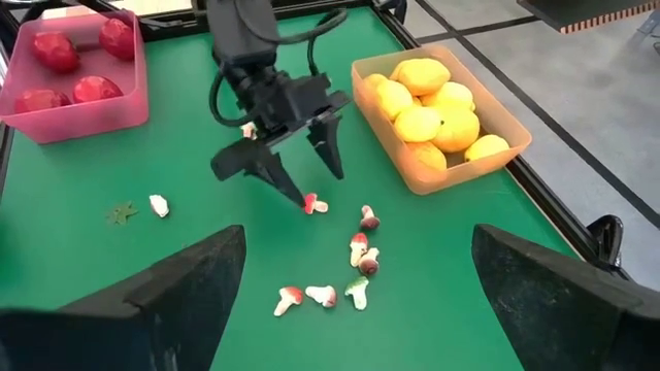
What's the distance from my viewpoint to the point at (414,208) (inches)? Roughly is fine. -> 19 inches
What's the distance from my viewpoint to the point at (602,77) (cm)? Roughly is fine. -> 215 centimeters
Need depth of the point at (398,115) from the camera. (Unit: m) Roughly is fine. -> 0.49 meters
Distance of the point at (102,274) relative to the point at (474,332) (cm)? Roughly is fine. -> 45 centimeters
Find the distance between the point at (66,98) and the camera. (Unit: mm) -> 527 millimeters
